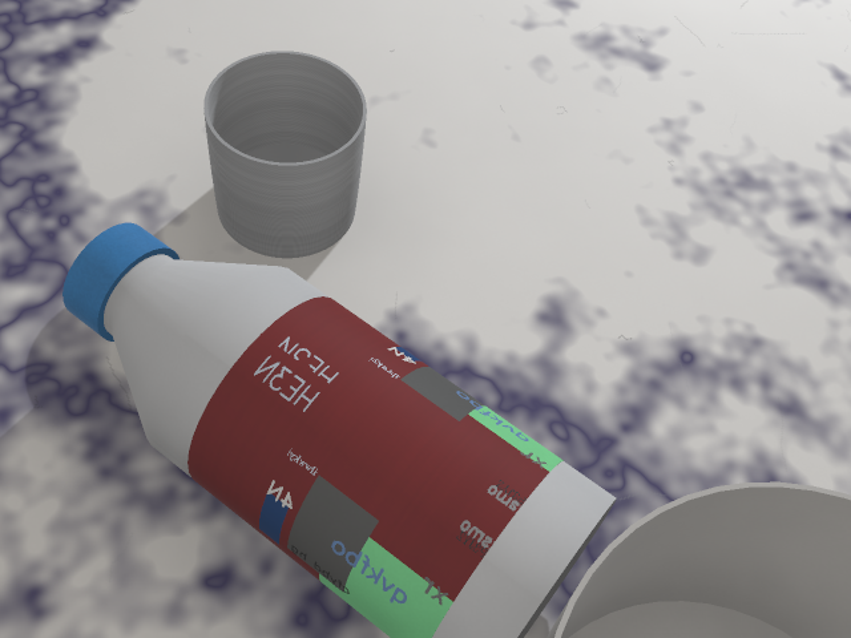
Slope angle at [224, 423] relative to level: 48°
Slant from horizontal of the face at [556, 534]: 2°
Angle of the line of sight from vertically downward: 35°
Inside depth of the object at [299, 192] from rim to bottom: 3.9 centimetres
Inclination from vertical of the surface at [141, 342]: 37°
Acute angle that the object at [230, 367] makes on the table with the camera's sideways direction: 37°
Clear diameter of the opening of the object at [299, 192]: 4.5 centimetres
